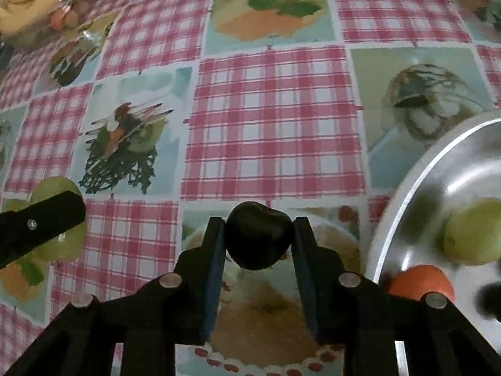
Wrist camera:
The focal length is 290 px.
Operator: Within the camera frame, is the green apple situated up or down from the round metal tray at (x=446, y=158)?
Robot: Down
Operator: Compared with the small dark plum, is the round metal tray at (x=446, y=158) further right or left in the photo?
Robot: Right
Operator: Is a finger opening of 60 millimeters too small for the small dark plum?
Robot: Nope
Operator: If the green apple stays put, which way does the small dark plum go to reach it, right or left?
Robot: Right
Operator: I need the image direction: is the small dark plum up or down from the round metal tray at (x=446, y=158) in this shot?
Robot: Down
